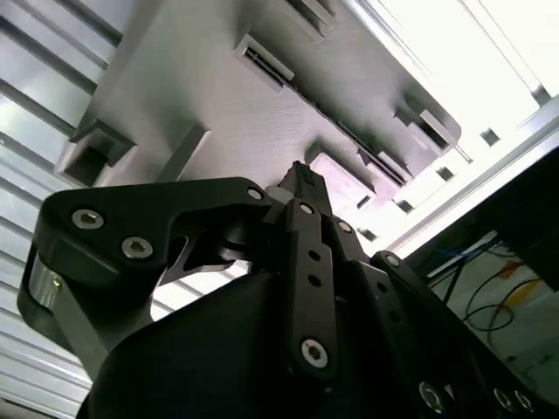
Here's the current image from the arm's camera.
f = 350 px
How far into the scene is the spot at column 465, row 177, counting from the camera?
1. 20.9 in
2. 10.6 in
2
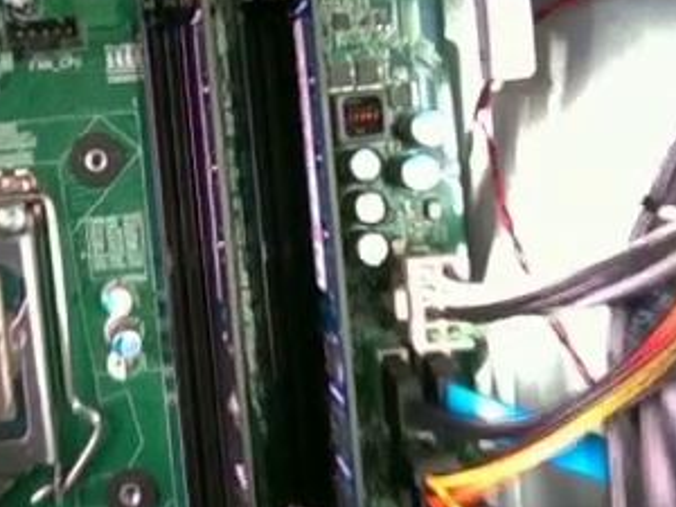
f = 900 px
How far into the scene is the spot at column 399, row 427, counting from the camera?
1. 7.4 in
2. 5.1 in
1
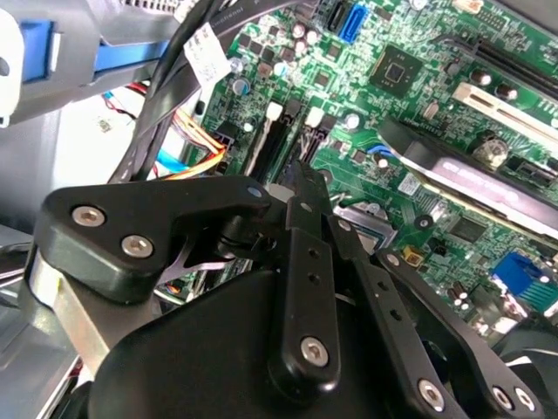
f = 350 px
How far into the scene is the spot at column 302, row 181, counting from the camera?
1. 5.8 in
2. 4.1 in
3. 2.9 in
1
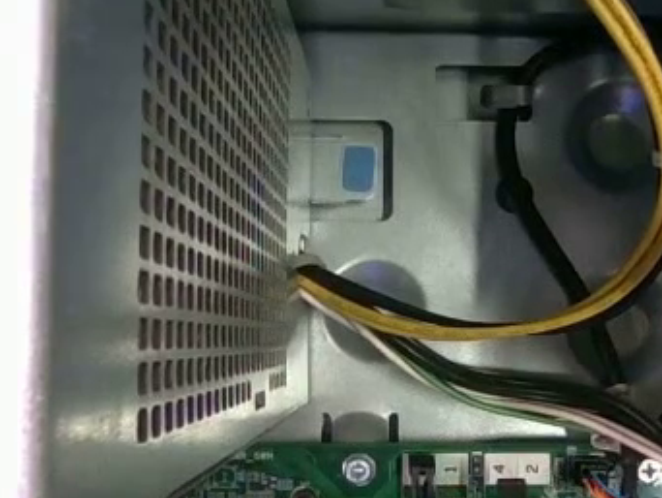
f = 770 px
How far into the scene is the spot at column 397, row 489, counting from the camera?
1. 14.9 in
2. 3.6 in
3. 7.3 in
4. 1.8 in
3
